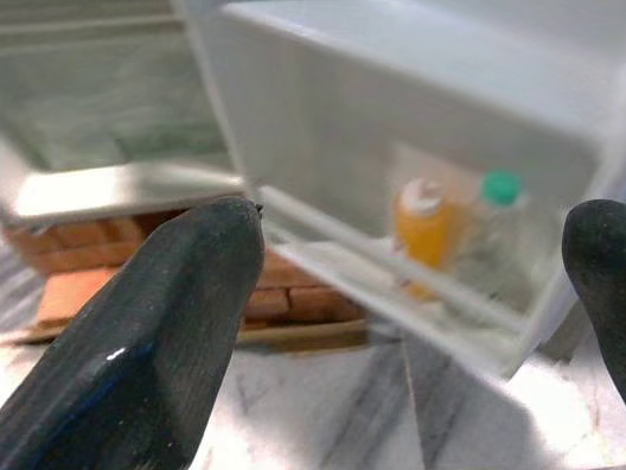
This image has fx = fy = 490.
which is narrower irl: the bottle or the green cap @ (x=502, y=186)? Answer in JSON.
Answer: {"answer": "green cap"}
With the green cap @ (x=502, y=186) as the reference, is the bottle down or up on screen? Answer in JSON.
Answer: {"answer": "down"}
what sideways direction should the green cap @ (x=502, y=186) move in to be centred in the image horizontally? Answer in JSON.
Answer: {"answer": "left"}
